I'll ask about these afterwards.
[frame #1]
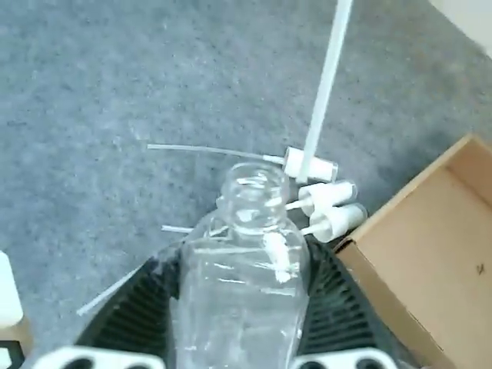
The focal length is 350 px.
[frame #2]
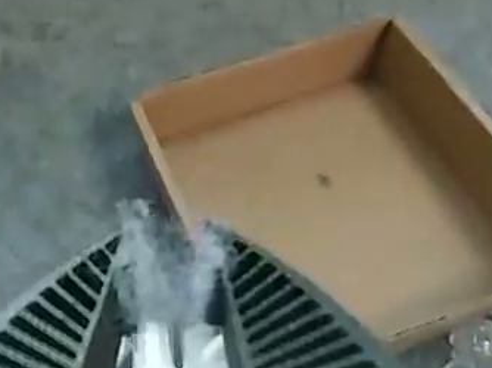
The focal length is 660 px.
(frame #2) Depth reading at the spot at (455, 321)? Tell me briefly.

The spot at (455, 321) is at a depth of 0.30 m.

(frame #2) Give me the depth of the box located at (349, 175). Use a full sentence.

Relative to the camera, the box located at (349, 175) sits at a depth of 0.35 m.

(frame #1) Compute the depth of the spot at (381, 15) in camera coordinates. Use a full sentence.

As far as I can tell, the spot at (381, 15) is 0.40 m from the camera.

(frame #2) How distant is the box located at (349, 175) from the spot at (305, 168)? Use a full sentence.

The 3D distance between the spot at (305, 168) and the box located at (349, 175) comes to 0.02 m.

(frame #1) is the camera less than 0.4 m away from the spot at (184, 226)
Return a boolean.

True

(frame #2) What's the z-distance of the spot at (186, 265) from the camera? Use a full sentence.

In camera coordinates, the spot at (186, 265) has a depth of 0.12 m.

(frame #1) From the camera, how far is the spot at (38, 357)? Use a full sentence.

The z-distance from the camera to the spot at (38, 357) is 0.19 m.

